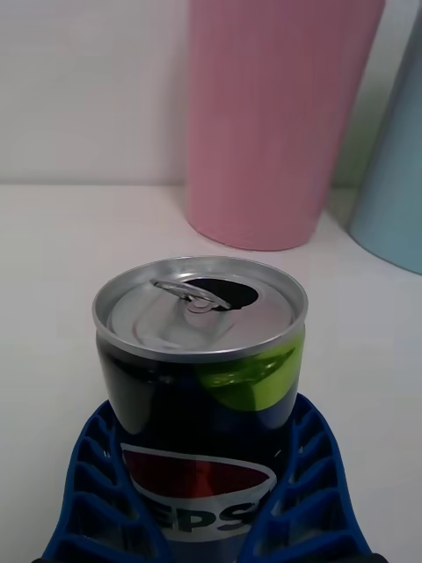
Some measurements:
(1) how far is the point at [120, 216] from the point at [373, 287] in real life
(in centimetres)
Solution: approx 26.4 cm
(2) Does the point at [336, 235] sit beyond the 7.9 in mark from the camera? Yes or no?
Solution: Yes.
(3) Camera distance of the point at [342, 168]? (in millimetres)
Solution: Roughly 482 mm from the viewpoint.
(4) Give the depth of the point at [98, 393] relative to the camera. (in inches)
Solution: The depth is 7.9 in.
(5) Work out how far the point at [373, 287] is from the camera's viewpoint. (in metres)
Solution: Close to 0.307 m.
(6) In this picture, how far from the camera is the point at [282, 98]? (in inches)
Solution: Depth: 10.1 in.
